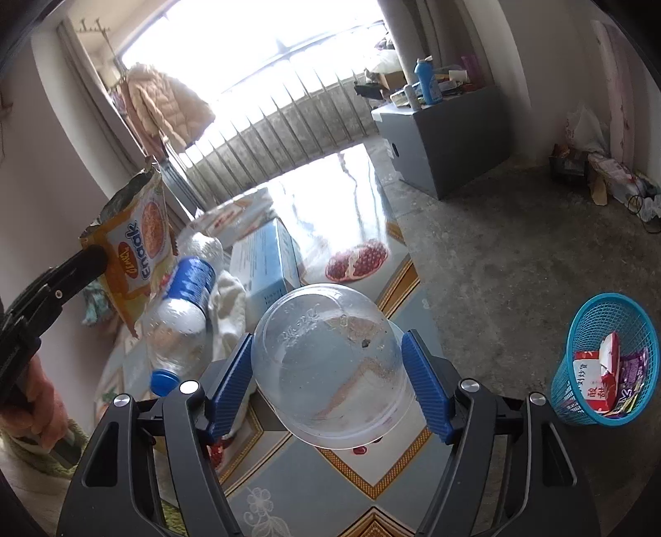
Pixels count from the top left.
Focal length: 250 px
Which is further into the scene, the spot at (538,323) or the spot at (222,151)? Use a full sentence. Of the pair the spot at (538,323) and the spot at (222,151), the one farther out is the spot at (222,151).
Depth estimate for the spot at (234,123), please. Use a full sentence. The depth of the spot at (234,123) is 199.1 centimetres.
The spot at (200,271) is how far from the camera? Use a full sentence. The z-distance from the camera to the spot at (200,271) is 29.1 centimetres.
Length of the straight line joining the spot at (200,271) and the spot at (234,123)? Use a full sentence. As the crow flies, the spot at (200,271) to the spot at (234,123) is 232.3 centimetres.
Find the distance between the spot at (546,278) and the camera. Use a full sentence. From the lens, the spot at (546,278) is about 54.5 centimetres away.
